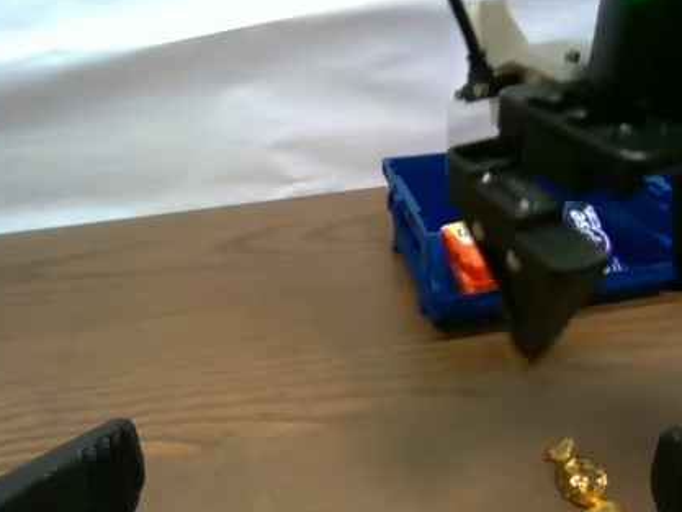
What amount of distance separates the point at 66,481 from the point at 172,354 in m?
0.327

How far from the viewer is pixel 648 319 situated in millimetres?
375

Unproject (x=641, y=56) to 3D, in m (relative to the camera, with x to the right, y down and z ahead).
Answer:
(0.089, -0.059, 0.149)

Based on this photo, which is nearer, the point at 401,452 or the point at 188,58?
the point at 401,452

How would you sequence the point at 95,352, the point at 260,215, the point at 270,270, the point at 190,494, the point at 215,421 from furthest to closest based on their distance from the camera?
1. the point at 260,215
2. the point at 270,270
3. the point at 95,352
4. the point at 215,421
5. the point at 190,494

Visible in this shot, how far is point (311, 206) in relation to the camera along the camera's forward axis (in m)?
0.601

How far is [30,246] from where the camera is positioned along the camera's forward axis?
1.892ft

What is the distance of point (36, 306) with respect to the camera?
1.552 feet

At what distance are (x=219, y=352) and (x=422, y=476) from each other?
0.589 feet

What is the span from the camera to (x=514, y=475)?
0.911 ft

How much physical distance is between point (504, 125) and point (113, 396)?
1.021 feet

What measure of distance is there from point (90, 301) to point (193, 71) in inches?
9.71

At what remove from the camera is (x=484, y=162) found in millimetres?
184

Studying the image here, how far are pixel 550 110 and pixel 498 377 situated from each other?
219 mm

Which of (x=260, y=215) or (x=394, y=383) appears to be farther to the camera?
(x=260, y=215)

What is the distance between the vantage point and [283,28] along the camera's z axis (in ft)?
1.752

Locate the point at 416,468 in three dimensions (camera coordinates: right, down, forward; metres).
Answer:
(0.042, 0.118, 0.290)

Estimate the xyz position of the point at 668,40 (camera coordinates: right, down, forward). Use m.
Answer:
(0.092, -0.061, 0.142)

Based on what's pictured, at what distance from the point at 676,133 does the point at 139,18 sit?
20.06 inches

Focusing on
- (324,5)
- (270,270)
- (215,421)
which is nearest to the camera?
(215,421)

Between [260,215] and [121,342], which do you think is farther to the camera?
[260,215]

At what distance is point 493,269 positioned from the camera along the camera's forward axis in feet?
0.652

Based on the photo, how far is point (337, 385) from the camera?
1.156 feet
